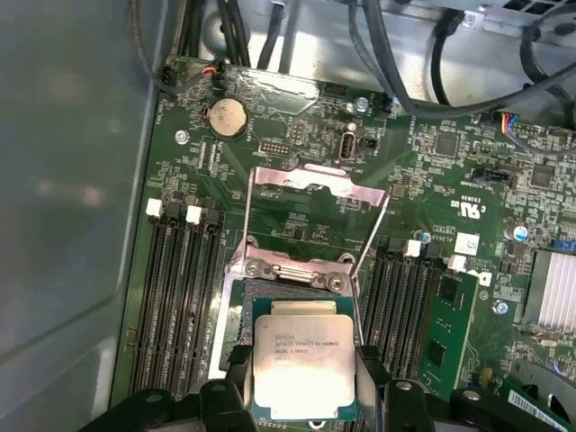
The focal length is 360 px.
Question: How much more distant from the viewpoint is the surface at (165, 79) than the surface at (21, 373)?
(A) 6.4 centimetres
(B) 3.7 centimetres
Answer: (A)

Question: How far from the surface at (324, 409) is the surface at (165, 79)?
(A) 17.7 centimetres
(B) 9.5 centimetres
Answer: (A)

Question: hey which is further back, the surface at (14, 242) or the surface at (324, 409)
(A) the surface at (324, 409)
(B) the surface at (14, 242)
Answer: (A)

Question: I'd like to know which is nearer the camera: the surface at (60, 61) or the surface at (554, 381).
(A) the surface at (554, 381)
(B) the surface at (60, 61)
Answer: (B)

